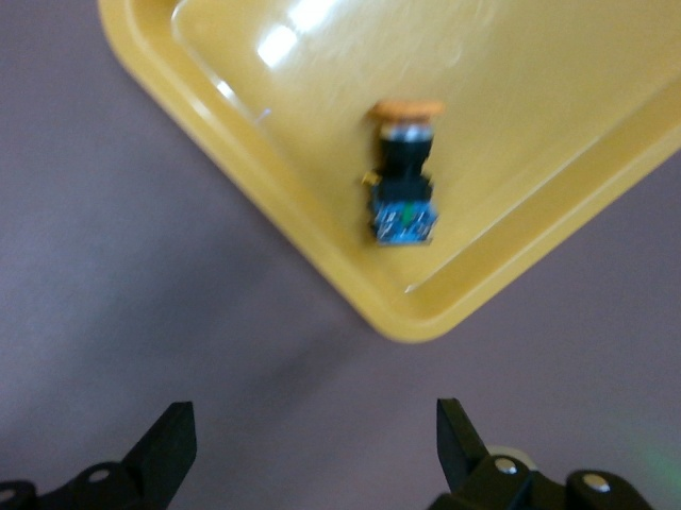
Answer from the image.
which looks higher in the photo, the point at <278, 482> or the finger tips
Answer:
the finger tips
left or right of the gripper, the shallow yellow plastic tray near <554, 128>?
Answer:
right
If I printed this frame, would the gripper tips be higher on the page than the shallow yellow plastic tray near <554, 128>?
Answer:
no
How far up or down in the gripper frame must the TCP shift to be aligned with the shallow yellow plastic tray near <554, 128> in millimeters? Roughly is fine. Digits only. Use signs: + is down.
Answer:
-130
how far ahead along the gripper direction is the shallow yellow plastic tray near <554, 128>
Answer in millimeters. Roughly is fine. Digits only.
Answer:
111
